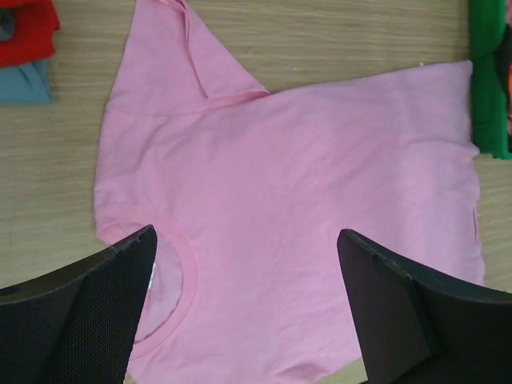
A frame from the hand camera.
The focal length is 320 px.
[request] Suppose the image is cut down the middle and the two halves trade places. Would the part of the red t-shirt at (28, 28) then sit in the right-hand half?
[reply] yes
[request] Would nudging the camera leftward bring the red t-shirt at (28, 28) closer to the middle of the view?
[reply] yes
